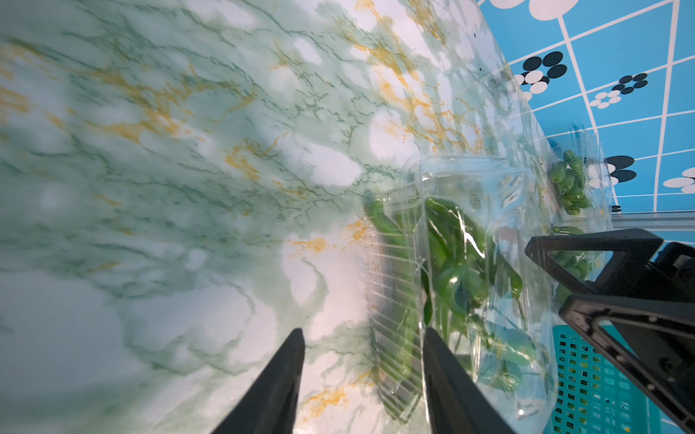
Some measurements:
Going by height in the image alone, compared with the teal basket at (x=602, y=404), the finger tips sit higher.
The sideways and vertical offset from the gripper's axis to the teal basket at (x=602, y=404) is 32 cm right and 28 cm down.
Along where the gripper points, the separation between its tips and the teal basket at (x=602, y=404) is 11 cm.
